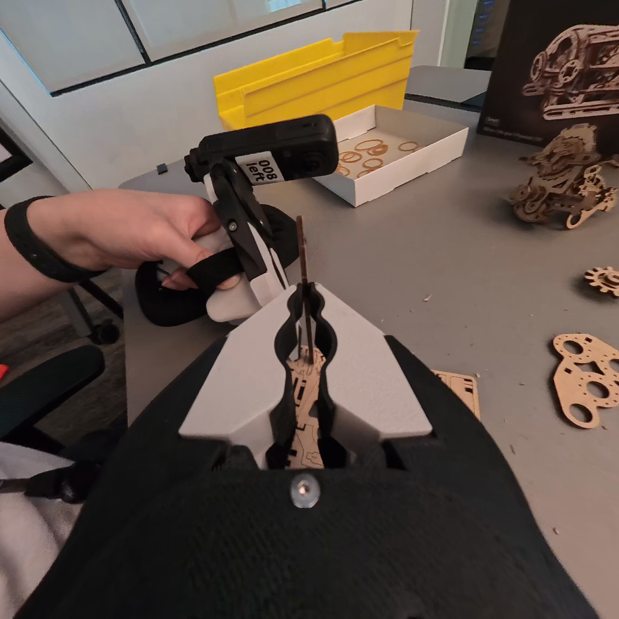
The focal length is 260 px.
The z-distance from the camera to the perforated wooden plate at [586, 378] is 6.0 inches.
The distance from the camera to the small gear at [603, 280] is 7.3 inches.
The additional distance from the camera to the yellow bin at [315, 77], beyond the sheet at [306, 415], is 7.5 inches.
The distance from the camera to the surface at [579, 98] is 10.7 inches.
